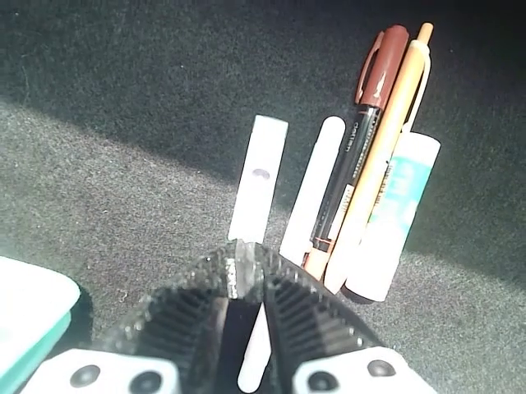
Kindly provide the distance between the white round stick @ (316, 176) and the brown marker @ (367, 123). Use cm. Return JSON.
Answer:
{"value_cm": 3.6}
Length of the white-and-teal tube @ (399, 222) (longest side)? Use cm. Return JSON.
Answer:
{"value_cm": 8.6}
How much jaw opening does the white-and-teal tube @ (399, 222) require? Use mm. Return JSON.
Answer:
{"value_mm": 20}
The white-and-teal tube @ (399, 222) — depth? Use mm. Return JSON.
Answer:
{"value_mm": 185}
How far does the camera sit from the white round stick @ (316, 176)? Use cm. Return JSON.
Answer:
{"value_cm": 19.1}
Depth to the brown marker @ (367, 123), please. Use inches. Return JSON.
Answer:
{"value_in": 7.4}
